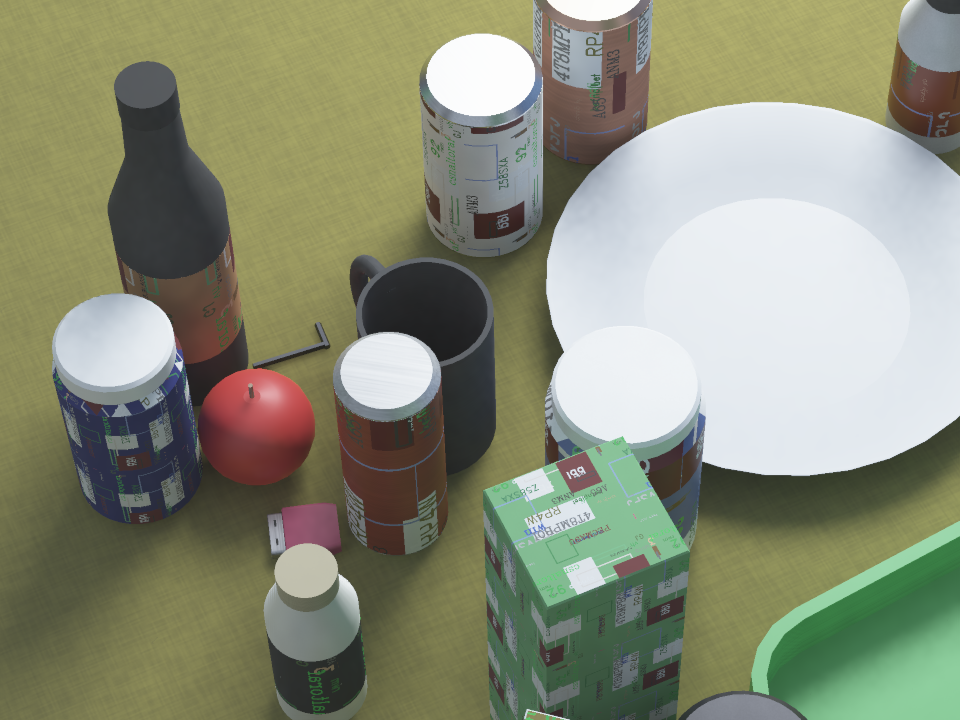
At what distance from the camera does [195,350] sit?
4.816 ft

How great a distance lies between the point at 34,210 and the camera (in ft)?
5.21

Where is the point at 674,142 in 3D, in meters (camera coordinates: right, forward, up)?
(0.111, 1.584, 0.124)

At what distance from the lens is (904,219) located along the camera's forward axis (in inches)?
61.49

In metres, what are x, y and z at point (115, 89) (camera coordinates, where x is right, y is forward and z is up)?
(-0.175, 1.336, 0.130)

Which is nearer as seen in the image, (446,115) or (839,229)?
(446,115)

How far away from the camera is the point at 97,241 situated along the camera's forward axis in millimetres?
1576

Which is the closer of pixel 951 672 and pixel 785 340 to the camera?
pixel 951 672

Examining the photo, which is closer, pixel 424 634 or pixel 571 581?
pixel 571 581

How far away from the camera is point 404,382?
4.436ft

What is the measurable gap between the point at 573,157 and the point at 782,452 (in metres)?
0.23

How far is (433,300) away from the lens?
1463mm

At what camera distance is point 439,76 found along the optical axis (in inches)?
58.31

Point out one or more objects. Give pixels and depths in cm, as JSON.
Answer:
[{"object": "plug", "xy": [304, 528], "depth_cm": 145.2}, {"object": "hex key", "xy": [298, 352], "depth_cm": 152.4}]

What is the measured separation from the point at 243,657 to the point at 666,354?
0.27 m

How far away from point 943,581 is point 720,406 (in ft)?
0.51

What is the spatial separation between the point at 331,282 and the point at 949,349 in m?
0.34

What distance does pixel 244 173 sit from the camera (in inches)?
63.09
